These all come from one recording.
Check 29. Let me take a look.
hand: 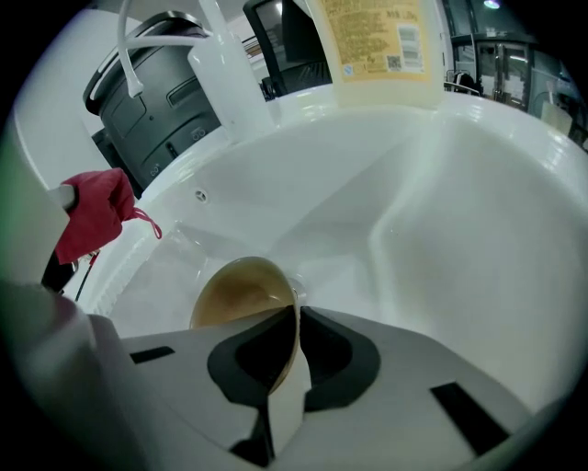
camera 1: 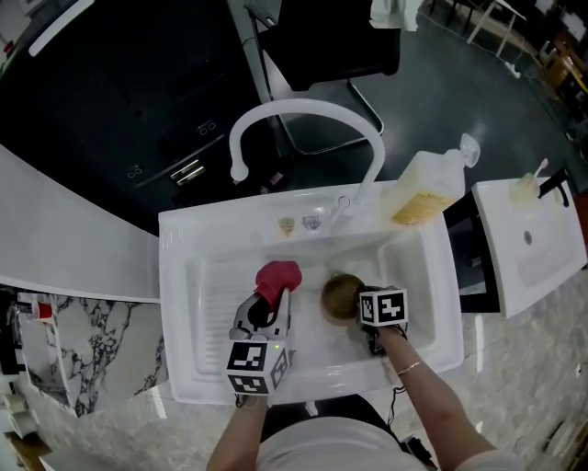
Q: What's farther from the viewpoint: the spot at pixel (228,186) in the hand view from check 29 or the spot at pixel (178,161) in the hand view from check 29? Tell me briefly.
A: The spot at pixel (178,161) in the hand view from check 29, I'd say.
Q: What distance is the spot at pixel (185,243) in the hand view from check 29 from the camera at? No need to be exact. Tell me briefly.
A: It's about 9 inches away.
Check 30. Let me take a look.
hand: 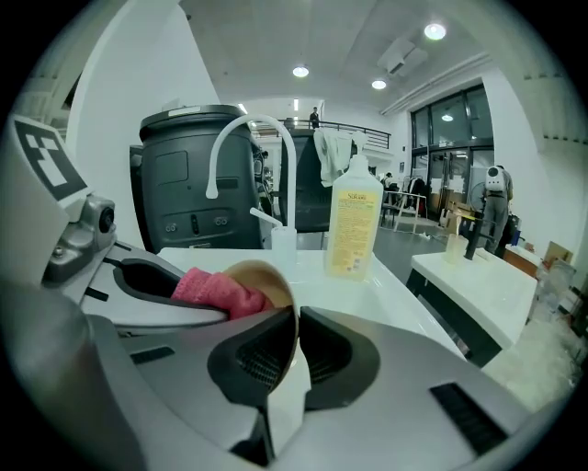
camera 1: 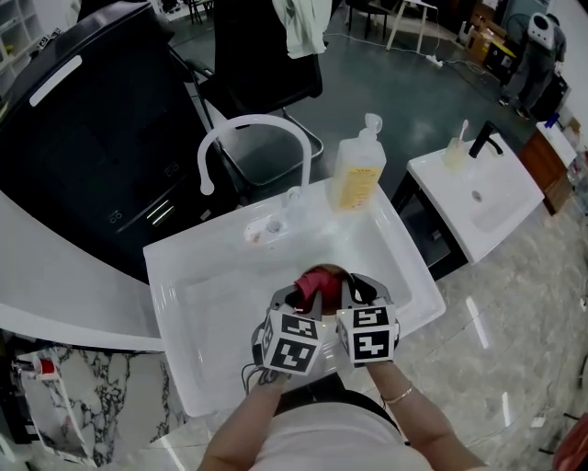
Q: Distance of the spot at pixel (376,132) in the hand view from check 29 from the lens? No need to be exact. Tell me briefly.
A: Close to 3 inches.
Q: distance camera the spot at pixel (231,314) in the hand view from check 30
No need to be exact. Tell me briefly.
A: About 4 inches from the camera.
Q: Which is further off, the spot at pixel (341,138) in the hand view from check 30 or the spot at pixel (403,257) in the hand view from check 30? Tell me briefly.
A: I think the spot at pixel (403,257) in the hand view from check 30.
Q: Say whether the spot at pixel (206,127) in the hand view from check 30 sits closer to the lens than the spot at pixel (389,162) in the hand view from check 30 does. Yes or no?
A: yes
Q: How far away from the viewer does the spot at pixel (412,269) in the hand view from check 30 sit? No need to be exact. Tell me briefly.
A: I'd estimate 16 inches.
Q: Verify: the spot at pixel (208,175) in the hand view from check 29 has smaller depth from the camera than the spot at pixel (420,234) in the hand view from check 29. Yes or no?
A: no
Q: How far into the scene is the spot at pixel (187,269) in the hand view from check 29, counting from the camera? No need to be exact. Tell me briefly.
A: Roughly 9 inches.
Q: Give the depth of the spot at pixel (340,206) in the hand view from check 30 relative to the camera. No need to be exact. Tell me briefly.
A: It's roughly 10 inches from the lens.
